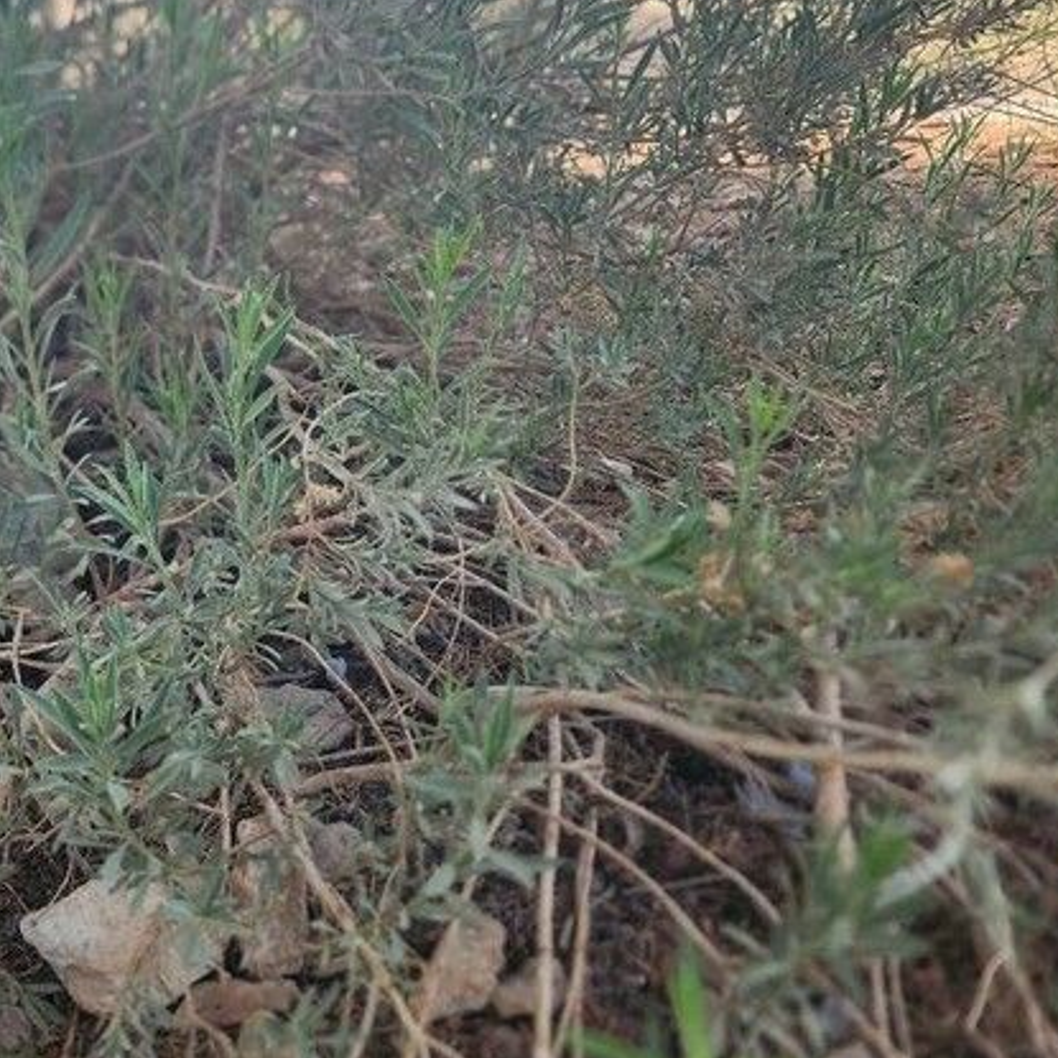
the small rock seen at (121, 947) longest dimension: 75 millimeters
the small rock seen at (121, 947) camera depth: 712 millimeters
